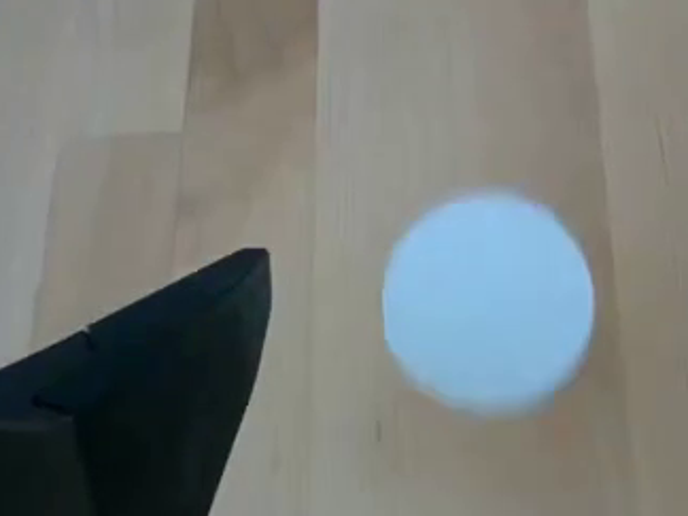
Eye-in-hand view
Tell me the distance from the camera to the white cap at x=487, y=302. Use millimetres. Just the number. 144
